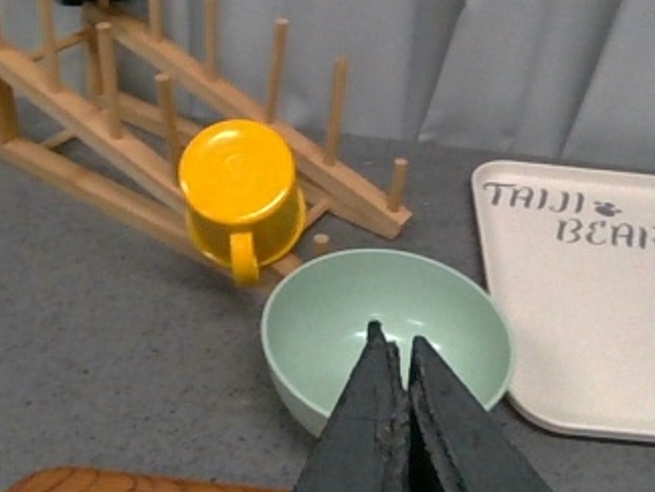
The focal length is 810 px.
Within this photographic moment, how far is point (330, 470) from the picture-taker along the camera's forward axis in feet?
0.24

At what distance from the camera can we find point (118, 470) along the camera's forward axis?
1.339 feet

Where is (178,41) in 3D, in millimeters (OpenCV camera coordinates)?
(-124, -171, 666)

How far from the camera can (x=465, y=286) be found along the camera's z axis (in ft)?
1.57

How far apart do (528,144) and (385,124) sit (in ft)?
0.42

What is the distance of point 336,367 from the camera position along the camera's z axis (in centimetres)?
47.6

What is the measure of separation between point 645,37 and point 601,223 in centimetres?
14.8

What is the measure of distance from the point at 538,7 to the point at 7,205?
433mm

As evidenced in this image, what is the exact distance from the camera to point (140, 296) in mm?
524

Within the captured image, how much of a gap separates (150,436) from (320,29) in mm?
358

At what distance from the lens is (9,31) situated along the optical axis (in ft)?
2.22

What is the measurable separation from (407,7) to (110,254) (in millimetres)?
296

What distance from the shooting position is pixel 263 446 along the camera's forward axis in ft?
1.43

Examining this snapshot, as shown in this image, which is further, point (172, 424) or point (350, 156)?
point (350, 156)

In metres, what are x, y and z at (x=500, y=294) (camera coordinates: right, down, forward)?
(0.117, 0.033, 0.554)

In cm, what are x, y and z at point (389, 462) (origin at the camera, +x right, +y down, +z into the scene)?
(0.6, 2.0, 7.7)

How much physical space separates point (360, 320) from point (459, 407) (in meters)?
0.41

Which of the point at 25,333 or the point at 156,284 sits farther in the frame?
the point at 156,284

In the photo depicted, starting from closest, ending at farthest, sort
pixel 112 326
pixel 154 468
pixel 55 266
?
1. pixel 154 468
2. pixel 112 326
3. pixel 55 266

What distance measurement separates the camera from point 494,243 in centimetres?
60.1

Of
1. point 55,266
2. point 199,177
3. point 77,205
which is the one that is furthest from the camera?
point 77,205

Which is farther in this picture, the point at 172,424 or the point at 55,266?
the point at 55,266

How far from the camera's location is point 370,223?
59.4 cm
